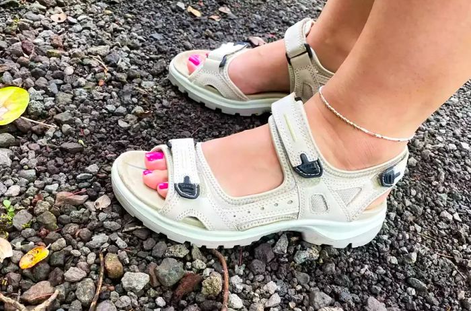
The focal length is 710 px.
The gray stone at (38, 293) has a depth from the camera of 60.4 centimetres.
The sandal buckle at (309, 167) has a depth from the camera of 63.1 centimetres.
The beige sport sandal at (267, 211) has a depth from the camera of 65.3 centimetres.
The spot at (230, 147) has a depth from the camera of 67.1 centimetres.
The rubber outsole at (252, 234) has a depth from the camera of 66.4 centimetres.
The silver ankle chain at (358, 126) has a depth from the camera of 61.4 centimetres.
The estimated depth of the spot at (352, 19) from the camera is 72.2 centimetres.
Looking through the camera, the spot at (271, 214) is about 65.4 centimetres away.
